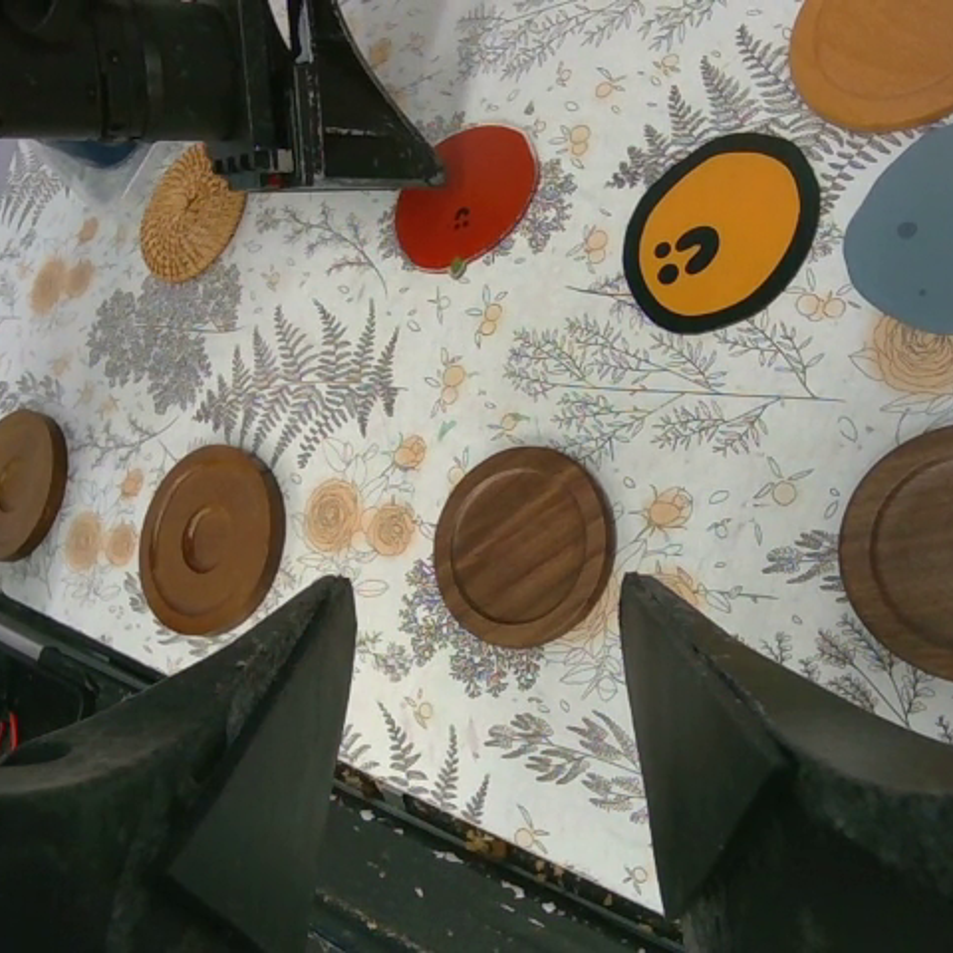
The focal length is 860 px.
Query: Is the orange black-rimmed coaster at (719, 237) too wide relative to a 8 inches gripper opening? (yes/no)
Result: no
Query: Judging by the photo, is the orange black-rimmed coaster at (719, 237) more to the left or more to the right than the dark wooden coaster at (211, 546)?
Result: right
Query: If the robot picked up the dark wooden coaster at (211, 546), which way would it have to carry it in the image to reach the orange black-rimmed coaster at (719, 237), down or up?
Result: up
